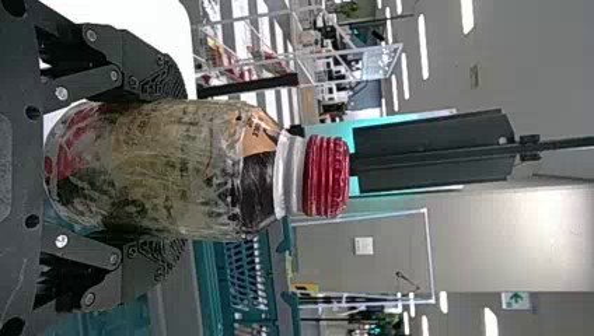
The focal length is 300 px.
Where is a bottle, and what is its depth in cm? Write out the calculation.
Position in the image: (170, 168)
Edges: (196, 101), (196, 238)
Apparent span = 238 - 101 = 137 px
Real span: about 6.2 cm
Depth = focal length * real span / apparent span = 300 * 6.2 / 137 = 13.6 cm
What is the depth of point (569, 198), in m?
1.95
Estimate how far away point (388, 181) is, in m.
1.51
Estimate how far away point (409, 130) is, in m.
1.48
